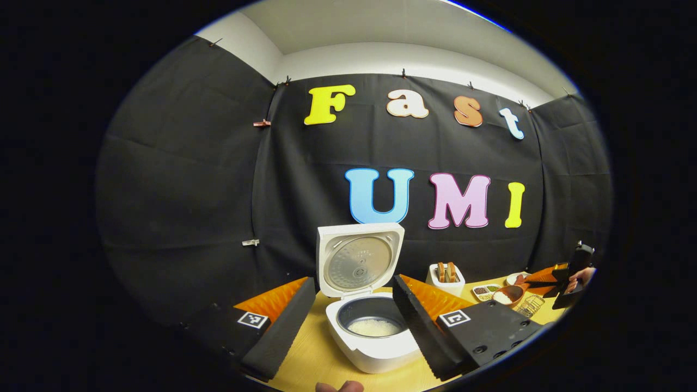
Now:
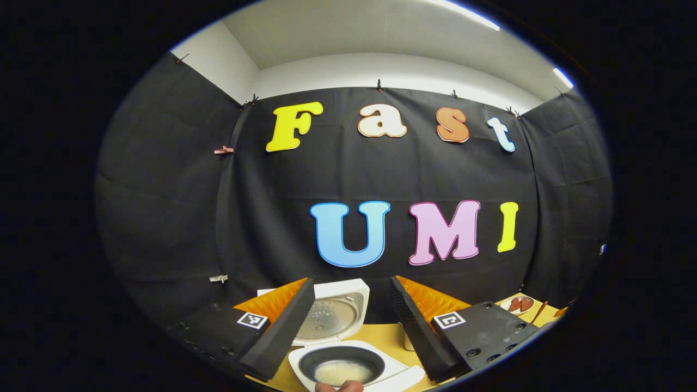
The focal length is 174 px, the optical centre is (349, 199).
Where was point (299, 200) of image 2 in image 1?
[335, 165]
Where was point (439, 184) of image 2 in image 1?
[456, 160]
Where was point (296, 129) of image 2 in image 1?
[332, 107]
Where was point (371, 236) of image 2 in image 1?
[397, 198]
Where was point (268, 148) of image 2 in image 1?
[306, 121]
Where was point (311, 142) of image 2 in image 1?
[345, 117]
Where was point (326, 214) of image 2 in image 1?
[359, 178]
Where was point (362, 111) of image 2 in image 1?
[390, 94]
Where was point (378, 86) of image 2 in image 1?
[402, 74]
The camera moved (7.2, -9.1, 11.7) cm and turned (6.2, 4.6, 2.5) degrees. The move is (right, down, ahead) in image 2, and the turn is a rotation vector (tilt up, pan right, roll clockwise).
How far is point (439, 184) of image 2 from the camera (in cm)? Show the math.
In image 1: (456, 160)
Lens distortion: too large to triangulate
Depth ~ 68.5 cm
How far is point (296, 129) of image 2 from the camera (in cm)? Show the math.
In image 1: (332, 107)
Lens distortion: too large to triangulate
Depth ~ 77.5 cm
